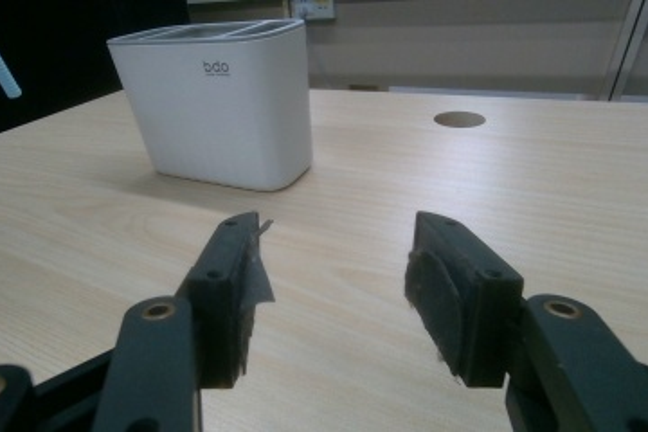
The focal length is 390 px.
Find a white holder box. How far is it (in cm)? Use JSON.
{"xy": [213, 76], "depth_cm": 25.9}
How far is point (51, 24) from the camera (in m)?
0.888
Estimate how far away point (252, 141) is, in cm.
27.5
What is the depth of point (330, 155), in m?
0.348
